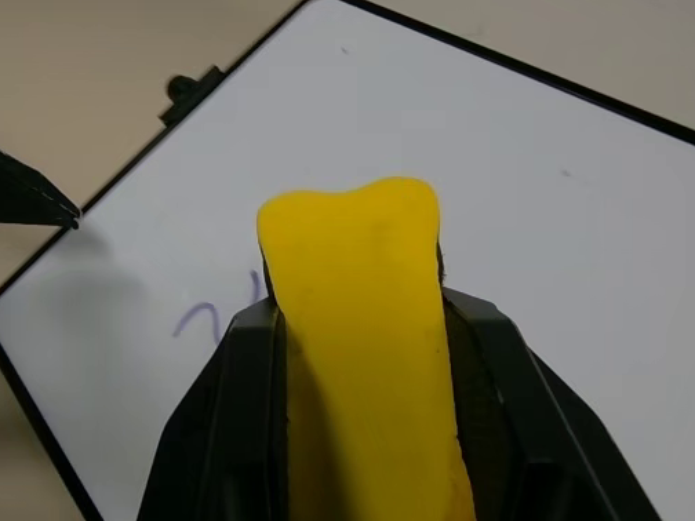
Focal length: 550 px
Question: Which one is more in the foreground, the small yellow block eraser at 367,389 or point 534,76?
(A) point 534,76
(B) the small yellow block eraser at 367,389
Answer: (B) the small yellow block eraser at 367,389

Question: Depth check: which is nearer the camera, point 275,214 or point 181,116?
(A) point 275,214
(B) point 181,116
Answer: (A) point 275,214

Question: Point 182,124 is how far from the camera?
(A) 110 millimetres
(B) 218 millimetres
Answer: (B) 218 millimetres

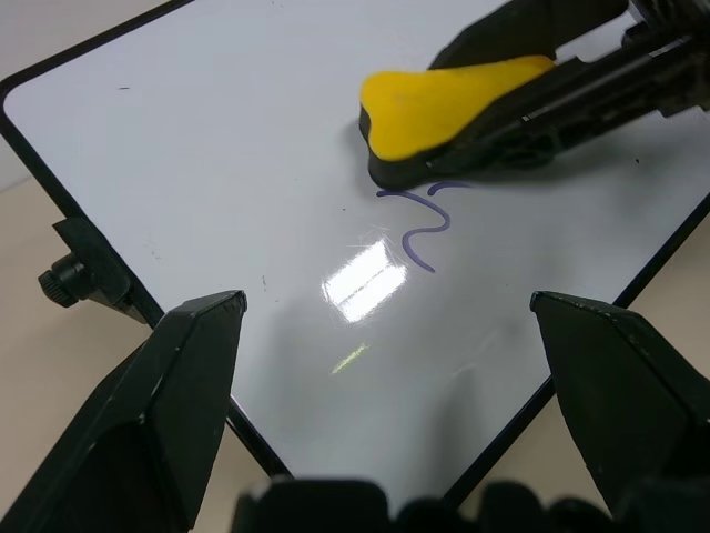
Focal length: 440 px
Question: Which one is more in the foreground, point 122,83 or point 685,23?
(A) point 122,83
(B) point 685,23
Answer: (B) point 685,23

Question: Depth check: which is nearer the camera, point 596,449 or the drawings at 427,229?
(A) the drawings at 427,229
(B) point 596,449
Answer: (B) point 596,449

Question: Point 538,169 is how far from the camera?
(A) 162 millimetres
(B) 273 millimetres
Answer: (A) 162 millimetres

